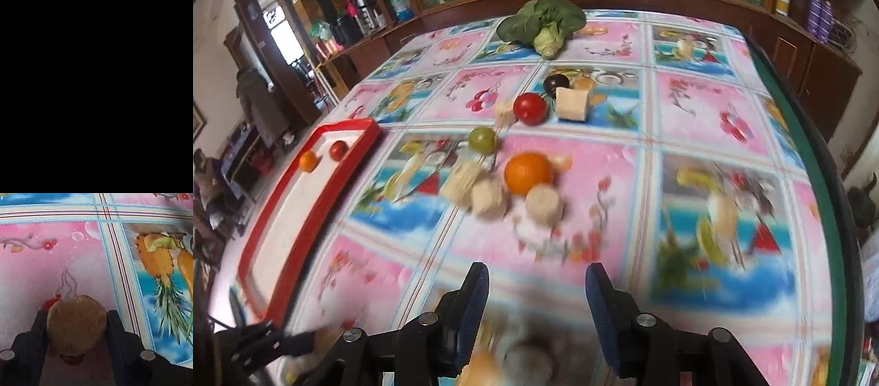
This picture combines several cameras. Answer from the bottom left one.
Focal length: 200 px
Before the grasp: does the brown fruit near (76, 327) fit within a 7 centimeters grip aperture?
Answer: Yes
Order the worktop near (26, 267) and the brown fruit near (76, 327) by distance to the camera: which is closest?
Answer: brown fruit
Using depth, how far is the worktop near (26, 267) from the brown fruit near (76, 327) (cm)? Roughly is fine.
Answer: 6
